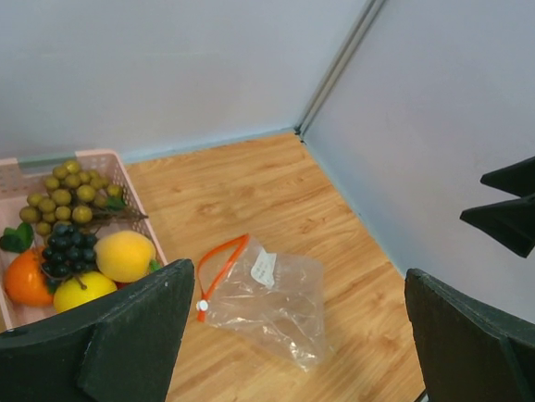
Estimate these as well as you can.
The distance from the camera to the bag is 59.6cm.
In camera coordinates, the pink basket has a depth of 58.0cm.
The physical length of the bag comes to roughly 25.7cm.
